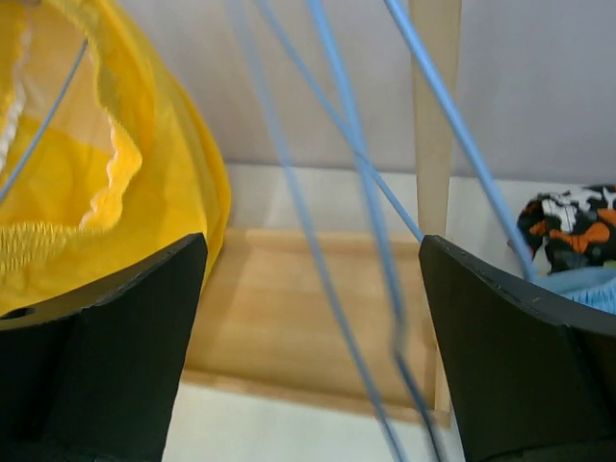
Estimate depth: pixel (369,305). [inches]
I'd say 22.3 inches.

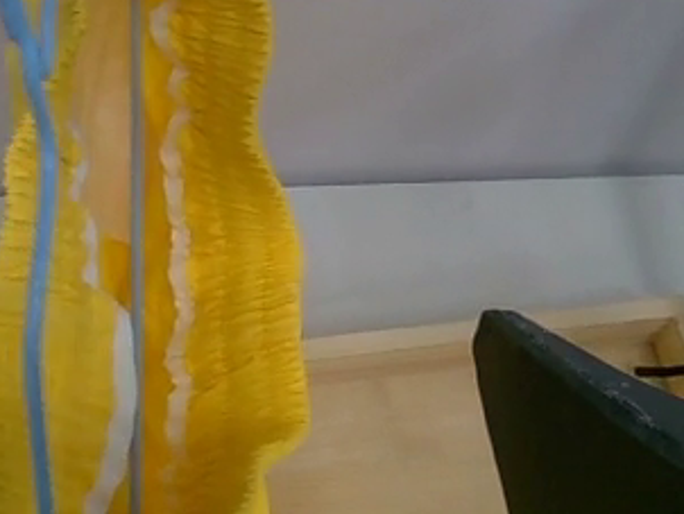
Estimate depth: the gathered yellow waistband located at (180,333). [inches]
I'd say 14.3 inches.

